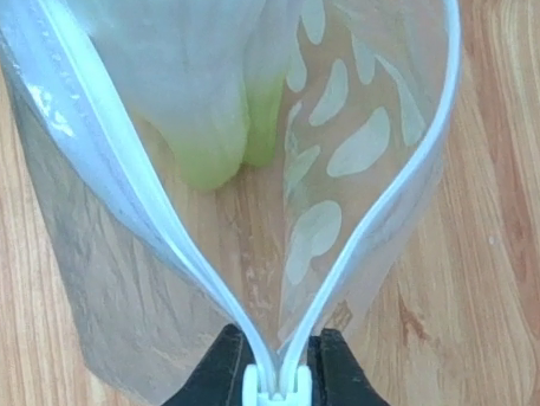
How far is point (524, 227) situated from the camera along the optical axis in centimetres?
38.5

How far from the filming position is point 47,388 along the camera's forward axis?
34.6 centimetres

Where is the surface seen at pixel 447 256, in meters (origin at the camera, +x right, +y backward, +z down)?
(0.088, -0.377, 0.027)

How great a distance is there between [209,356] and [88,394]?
24.0 centimetres

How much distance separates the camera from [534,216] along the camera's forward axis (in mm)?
387

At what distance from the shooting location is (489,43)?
415 millimetres

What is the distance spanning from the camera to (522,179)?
15.45 inches

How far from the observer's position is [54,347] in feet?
1.154

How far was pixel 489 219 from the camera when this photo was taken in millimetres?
385

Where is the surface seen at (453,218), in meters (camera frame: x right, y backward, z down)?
(0.092, -0.384, 0.008)

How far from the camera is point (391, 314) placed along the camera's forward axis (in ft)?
1.204

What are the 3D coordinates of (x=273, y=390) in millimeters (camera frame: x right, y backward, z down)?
(1, -113, 28)

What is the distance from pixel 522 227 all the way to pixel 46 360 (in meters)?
0.242

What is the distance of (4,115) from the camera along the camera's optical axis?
1.261 feet
